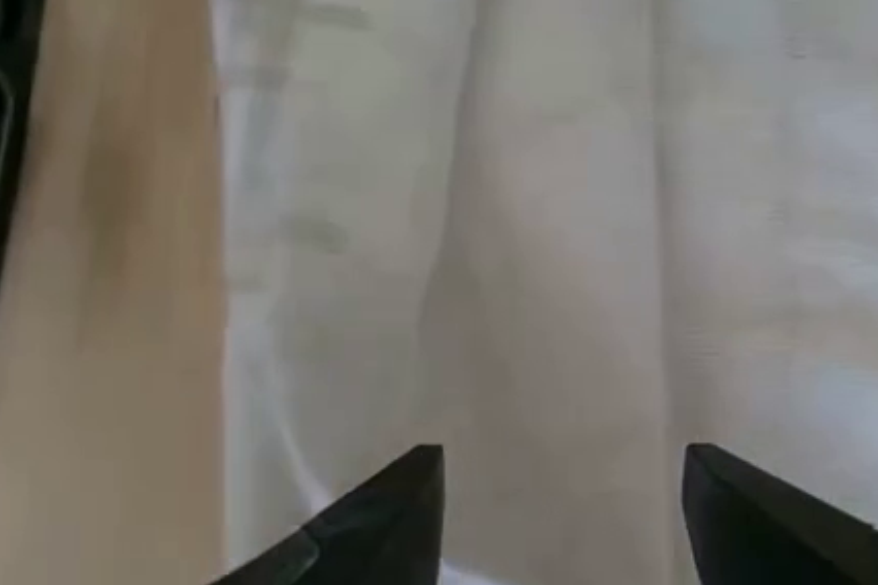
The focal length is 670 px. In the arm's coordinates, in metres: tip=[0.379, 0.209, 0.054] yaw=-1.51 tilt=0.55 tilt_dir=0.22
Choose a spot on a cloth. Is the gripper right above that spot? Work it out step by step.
Cloth: at (635, 225)
Where the gripper would land: (569, 486)
Offset right in the picture ~ 0.019 m
Offset up in the picture ~ 0.067 m
Picture right, in the arm's axes = (cos(yaw), sin(yaw)) = (cos(-1.51), sin(-1.51)) = (0.061, -0.998)
Picture up, in the arm's axes = (-sin(yaw), cos(yaw)) = (0.998, 0.061)
Move = offset right * picture right + offset up * picture up = 0.019 * (0.061, -0.998) + 0.067 * (0.998, 0.061) = (0.068, -0.015) m
Target = tip + move = (0.379, 0.209) + (0.068, -0.015) = (0.447, 0.194) m
Distance to move = sqrt(0.068**2 + (-0.015)**2) = 0.070 m
Lined up (within 0.02 m)? 0.070 >= 0.02, so no
